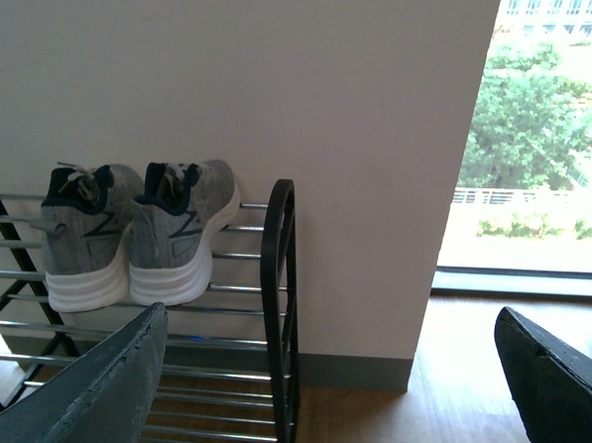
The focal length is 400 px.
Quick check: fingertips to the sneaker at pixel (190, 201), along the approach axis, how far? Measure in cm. 27 cm
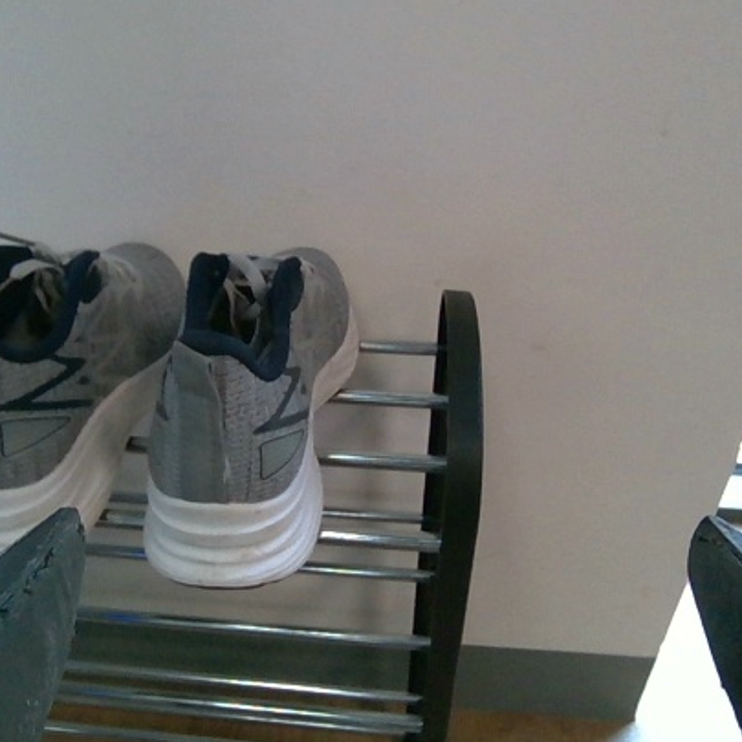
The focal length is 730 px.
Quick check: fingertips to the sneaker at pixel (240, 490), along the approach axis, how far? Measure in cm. 18 cm
